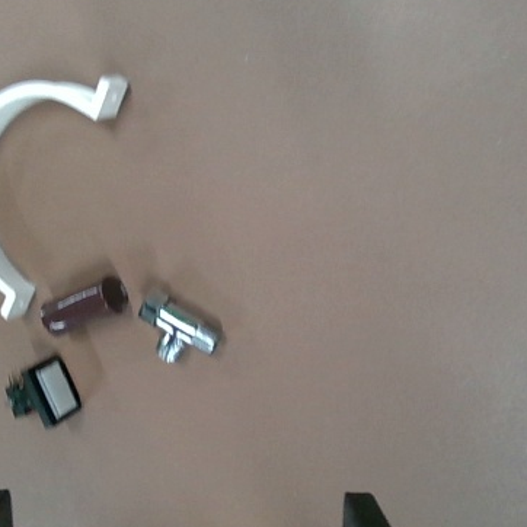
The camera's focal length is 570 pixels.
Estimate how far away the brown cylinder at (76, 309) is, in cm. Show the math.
Real size ≈ 6.6 cm
Edge pixels: (44, 323), (125, 289)
Size in pixels = √((125 − 44)² + (323 − 289)²) = 88 px
Depth = focal length × real size / size in pixels = 570 × 6.6 / 88 = 42.8 cm
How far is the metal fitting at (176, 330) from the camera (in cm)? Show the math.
Real size ≈ 3.9 cm
Edge pixels: (159, 356), (188, 312)
Size in pixels = √((188 − 159)² + (356 − 312)²) = 53 px
Depth = focal length × real size / size in pixels = 570 × 3.9 / 53 = 41.9 cm
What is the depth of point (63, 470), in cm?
49.1
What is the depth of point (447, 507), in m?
0.374
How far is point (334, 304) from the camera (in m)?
0.365
